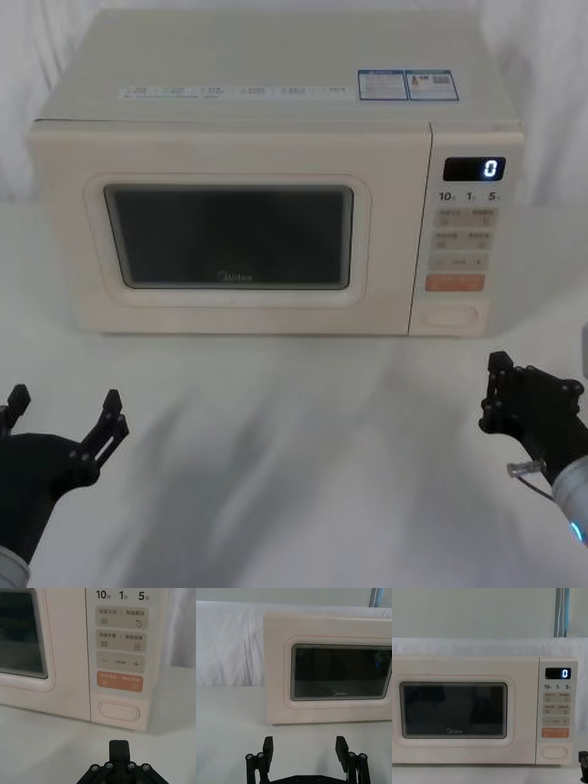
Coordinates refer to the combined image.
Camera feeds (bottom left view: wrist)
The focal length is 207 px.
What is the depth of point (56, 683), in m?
0.289
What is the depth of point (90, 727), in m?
0.312
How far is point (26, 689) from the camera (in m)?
0.309
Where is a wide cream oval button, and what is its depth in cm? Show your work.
Position in the image: (119, 711)
Edge pixels: (98, 707), (138, 714)
Size in the image = √((138 - 98)² + (714 - 707)²) = 41 px
Physical size ≈ 5.7 cm
Distance from the camera = focal length × physical size / size in the image = 207 × 5.7 / 41 = 28.8 cm
